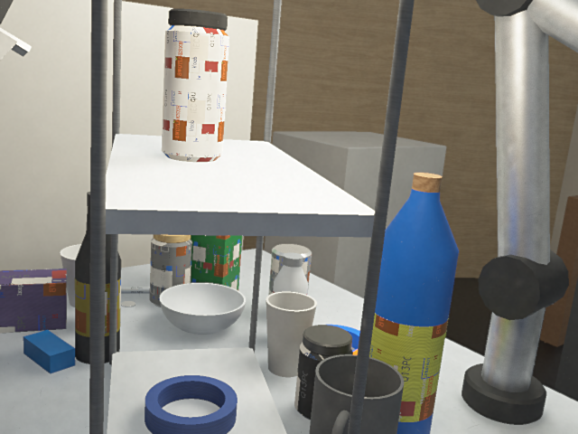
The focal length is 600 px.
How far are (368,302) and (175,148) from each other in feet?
0.824

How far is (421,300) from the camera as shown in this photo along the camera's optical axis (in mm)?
631

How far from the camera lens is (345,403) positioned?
0.579m

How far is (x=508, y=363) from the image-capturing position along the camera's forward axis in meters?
0.755

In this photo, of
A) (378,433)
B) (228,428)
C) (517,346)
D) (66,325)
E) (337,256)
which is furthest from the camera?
(337,256)

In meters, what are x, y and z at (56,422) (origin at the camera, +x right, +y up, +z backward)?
(-0.264, -0.233, -0.678)

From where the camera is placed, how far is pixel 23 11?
3.431 ft

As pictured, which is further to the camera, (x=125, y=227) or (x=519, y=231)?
(x=519, y=231)

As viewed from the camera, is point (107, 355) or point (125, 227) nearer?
point (125, 227)

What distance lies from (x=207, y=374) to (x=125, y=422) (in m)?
0.139

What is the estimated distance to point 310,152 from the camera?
2.367m

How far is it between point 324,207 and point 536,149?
391 mm

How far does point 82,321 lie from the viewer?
79.9 centimetres

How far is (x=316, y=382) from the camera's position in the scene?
609 mm

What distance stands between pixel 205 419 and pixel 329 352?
6.25 inches

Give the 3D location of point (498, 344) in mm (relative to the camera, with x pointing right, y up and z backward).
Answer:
(266, -162, -761)

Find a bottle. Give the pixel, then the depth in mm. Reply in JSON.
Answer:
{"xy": [415, 299], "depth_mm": 631}

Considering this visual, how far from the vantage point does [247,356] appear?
835mm

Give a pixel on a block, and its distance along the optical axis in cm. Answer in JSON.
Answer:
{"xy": [49, 351], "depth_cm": 78.4}

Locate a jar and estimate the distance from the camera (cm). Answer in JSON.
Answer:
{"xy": [194, 85], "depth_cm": 56.0}
